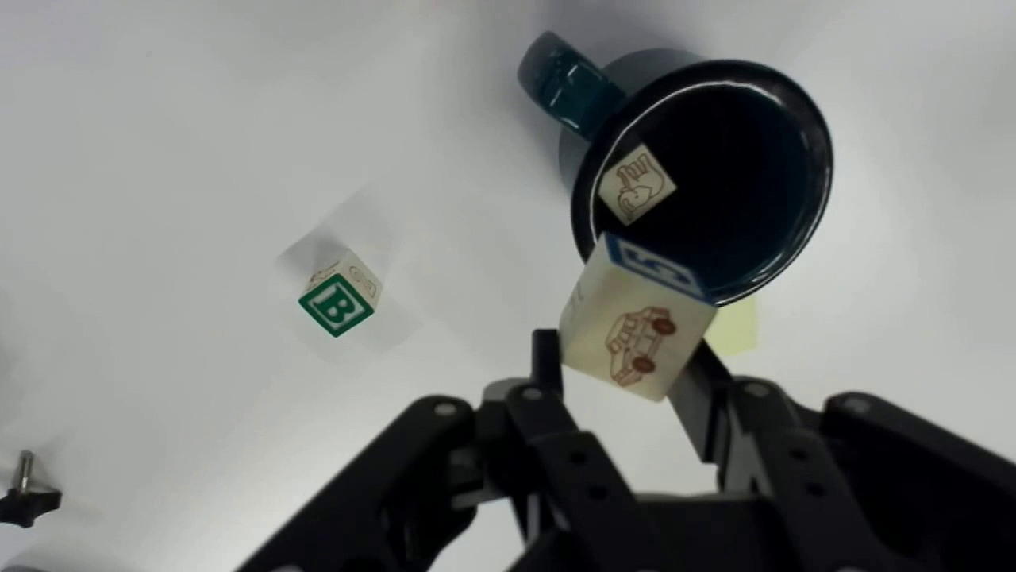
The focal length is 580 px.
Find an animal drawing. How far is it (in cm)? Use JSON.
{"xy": [637, 184], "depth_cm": 27.4}
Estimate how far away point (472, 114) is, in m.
0.302
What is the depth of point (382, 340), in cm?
36.7
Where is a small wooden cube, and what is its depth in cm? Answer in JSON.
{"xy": [635, 326], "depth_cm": 15.0}
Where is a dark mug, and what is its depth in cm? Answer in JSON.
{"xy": [754, 168], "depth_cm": 27.4}
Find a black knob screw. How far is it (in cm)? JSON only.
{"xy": [31, 502], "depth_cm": 38.9}
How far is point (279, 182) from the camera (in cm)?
31.5
